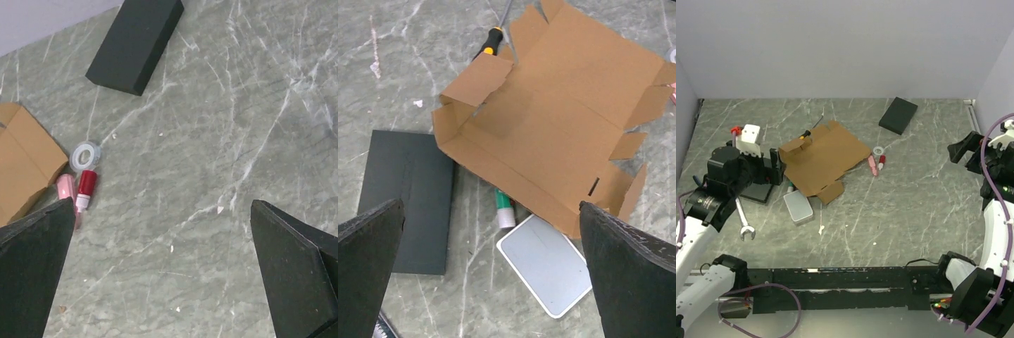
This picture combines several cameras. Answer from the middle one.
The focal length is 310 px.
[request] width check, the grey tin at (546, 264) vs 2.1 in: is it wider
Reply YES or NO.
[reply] YES
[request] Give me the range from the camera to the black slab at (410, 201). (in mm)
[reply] 338 mm
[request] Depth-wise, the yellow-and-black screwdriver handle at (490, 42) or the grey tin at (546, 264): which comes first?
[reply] The grey tin
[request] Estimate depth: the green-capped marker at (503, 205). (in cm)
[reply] 35.2 cm
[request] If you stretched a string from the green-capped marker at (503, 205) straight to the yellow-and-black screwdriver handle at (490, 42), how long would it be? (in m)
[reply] 0.224 m
